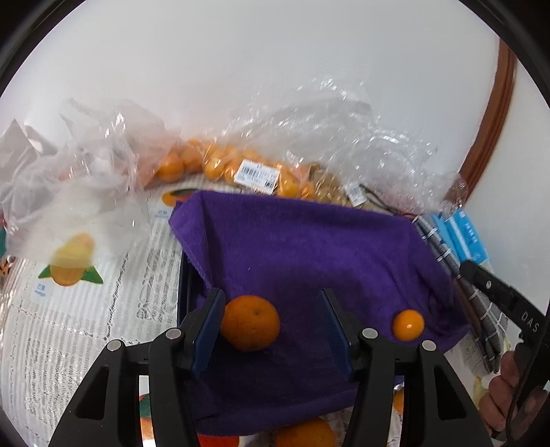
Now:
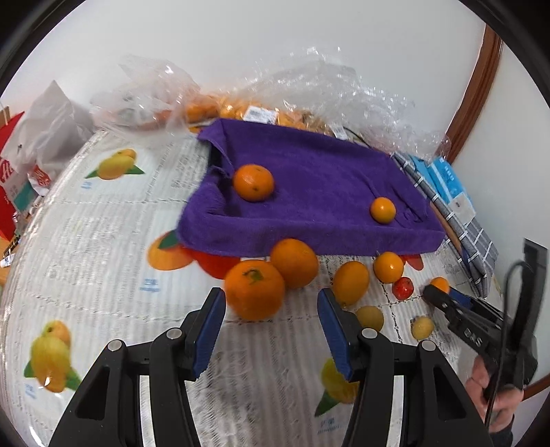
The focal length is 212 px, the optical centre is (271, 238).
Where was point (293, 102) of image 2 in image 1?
[298, 154]
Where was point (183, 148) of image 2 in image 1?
[153, 236]
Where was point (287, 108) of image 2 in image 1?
[291, 163]
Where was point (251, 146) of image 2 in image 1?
[245, 234]
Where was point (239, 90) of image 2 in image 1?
[230, 136]
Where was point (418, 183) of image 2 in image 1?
[442, 257]
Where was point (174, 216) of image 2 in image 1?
hidden
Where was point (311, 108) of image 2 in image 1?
[320, 158]
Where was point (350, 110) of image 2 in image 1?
[365, 158]
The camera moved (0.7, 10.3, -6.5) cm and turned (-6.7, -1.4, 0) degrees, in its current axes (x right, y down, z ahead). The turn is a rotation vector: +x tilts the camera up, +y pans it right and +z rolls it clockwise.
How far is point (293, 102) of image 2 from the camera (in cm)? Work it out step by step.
Match in image 1: (298, 154)
Lens distortion: too large to triangulate
Estimated depth ≈ 36.7 cm
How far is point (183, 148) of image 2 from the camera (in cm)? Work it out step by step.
Match in image 1: (153, 236)
Lens distortion: too large to triangulate
Estimated depth ≈ 26.5 cm
